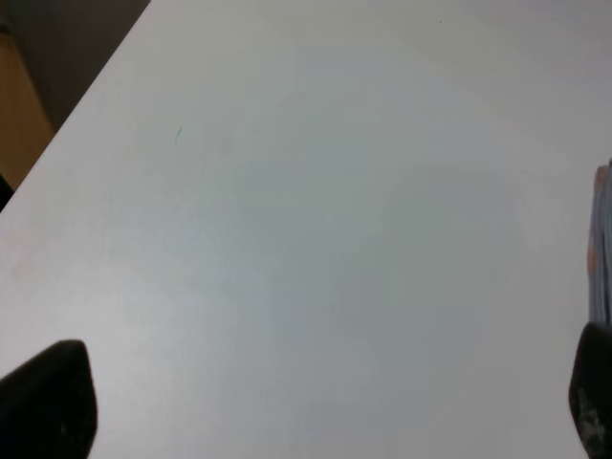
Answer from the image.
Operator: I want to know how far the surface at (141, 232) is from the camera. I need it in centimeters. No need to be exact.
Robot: 37cm
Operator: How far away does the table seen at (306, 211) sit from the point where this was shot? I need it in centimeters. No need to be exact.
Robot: 39cm
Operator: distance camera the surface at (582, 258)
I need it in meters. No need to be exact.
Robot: 0.39m
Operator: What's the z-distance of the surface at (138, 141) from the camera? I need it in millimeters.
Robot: 408mm
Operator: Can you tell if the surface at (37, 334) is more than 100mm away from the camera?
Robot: Yes
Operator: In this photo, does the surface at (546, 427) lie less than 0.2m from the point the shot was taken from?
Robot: Yes
